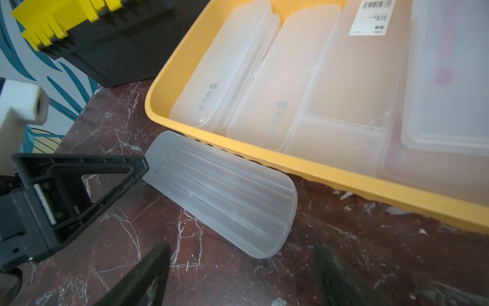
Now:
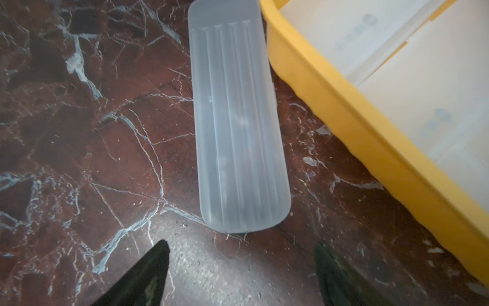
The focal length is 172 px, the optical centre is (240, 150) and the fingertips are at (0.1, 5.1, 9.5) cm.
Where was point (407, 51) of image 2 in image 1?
[254, 83]
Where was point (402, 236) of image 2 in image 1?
[315, 198]
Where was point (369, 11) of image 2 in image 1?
[212, 82]
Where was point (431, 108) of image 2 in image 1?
[273, 105]
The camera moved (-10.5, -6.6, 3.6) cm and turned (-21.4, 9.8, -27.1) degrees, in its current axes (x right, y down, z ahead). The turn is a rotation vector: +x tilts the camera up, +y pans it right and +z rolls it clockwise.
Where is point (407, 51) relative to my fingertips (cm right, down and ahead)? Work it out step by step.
Match in image 1: (254, 83)
Lens distortion: small
Without the rotation = (254, 83) rotated by (21.4, -9.8, 27.1) degrees = (278, 8)
Disparity in x = 278 - 407 = -129 px
Pixels from centre = 278 - 240 = 38 px
Depth = (focal length × move right - pixels from centre × move ahead) / disparity = (172 × (-10.5) - 38 × 3.6) / (-129) = (-1806 - 136.8) / (-129) = -1942.8 / (-129) = 15.1 cm
Right of the camera ≈ 14.8 cm
Down from the camera ≈ -8.1 cm
From the fingertips = (right, down, depth) - fingertips = (14.8, -8.1, 15.1) - (0.1, 5.1, 9.5) = (14.7, -13.2, 5.6) cm
Between the fingers? no
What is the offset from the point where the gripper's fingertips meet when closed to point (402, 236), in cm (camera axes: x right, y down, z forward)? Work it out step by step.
Match in image 1: (315, 198)
Lens distortion: small
Without the rotation = (315, 198) rotated by (21.4, -9.8, 27.1) degrees = (267, 153)
Disparity in x = 267 - 402 = -135 px
Pixels from centre = 267 - 240 = 27 px
Depth = (focal length × move right - pixels from centre × move ahead) / disparity = (172 × (-10.5) - 27 × 3.6) / (-135) = (-1806 - 97.2) / (-135) = -1903.2 / (-135) = 14.1 cm
Right of the camera ≈ 13.4 cm
Down from the camera ≈ 6.6 cm
From the fingertips = (right, down, depth) - fingertips = (13.4, 6.6, 14.1) - (0.1, 5.1, 9.5) = (13.3, 1.5, 4.6) cm
Between the fingers? no
